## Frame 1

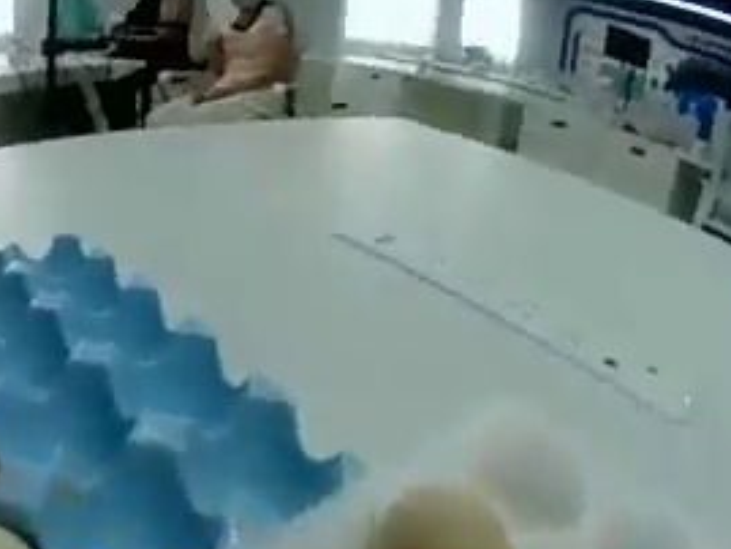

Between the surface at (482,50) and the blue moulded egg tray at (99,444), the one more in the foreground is the blue moulded egg tray at (99,444).
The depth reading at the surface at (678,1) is 5224 mm.
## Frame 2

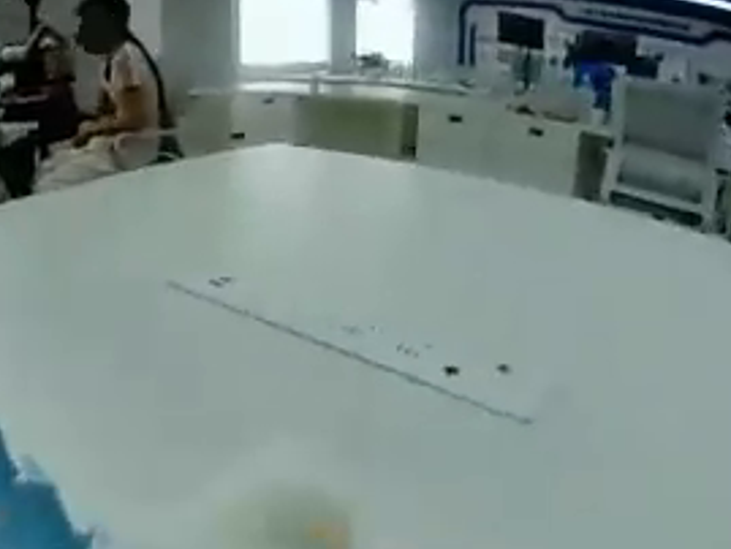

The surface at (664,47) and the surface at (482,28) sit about 2446 mm from each other.
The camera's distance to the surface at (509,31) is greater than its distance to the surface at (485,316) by 4659 mm.
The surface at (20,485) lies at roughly 166 mm from the camera.
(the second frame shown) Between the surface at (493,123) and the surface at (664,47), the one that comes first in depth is the surface at (493,123).
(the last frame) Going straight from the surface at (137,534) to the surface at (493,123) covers 2463 mm.
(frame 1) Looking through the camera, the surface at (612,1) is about 6030 mm away.
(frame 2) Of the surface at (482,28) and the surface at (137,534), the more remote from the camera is the surface at (482,28).
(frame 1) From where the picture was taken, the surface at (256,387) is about 197 mm away.
